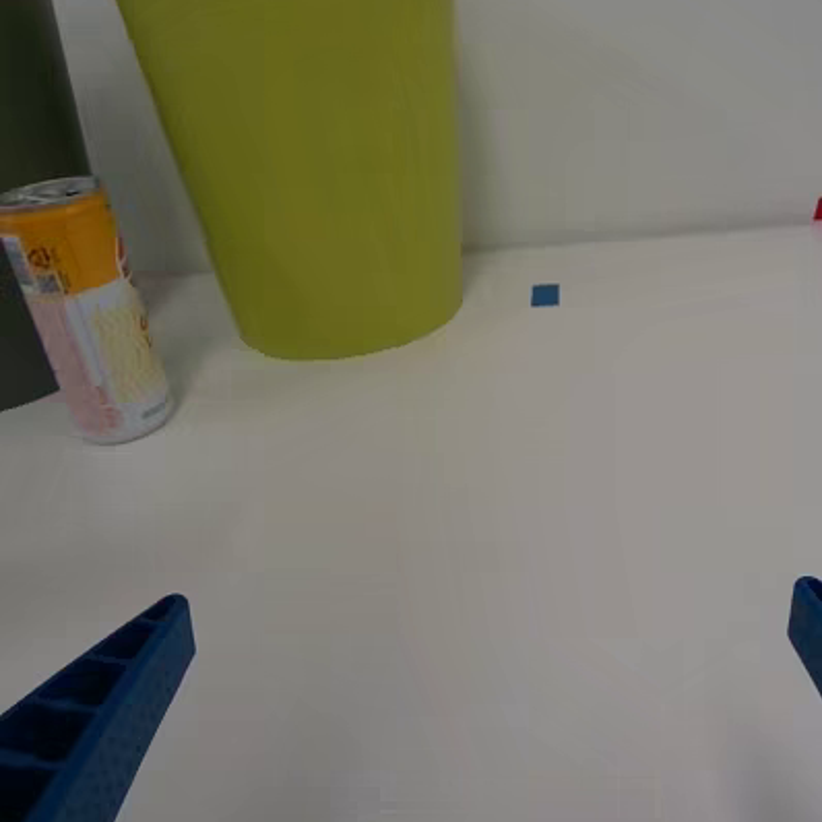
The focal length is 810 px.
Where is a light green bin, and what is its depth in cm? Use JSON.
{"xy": [314, 137], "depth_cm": 43.4}
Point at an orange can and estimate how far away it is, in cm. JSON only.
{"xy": [67, 253], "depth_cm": 39.0}
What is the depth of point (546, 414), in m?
0.425
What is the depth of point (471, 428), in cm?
41.7
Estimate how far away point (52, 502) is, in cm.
39.4
